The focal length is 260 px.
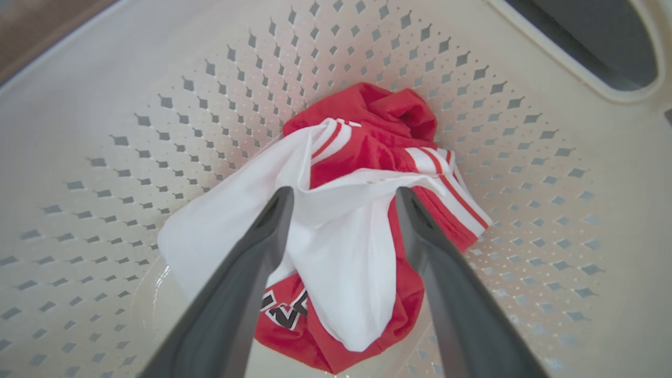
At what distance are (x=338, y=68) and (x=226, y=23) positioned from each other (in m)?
0.088

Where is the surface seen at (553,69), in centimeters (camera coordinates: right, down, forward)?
(10.3, -5.3, 11.6)

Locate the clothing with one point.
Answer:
(368, 147)

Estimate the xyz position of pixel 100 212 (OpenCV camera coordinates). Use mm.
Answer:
(-116, 15, 123)

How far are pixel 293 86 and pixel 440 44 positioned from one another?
9.5cm

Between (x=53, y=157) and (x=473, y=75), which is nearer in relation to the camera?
(x=53, y=157)

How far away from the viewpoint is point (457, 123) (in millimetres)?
167

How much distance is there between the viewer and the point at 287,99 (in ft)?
0.598

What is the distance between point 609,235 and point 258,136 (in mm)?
199

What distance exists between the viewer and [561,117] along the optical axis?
123 millimetres

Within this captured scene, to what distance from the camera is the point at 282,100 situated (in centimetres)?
17.9

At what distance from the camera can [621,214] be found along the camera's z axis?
105 millimetres

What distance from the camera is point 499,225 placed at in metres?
0.166

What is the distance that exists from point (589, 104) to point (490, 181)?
0.226ft

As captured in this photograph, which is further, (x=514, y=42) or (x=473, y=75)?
(x=473, y=75)

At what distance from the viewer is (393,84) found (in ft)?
0.585

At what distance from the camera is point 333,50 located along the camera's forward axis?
0.546ft

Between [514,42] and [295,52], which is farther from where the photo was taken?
[295,52]
